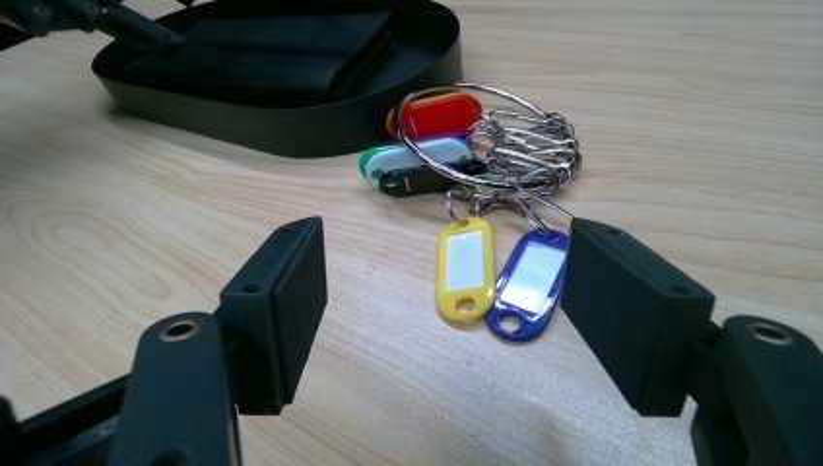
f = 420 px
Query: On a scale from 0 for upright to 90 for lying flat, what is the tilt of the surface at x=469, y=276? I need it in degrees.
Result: about 82°
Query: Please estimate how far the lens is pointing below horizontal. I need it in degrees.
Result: about 45°
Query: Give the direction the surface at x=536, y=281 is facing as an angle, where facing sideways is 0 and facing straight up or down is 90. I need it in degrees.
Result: about 83°
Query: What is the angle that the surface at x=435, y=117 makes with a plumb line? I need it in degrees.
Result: about 22°
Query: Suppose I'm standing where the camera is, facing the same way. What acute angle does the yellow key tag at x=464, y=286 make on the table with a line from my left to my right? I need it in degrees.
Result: about 82°
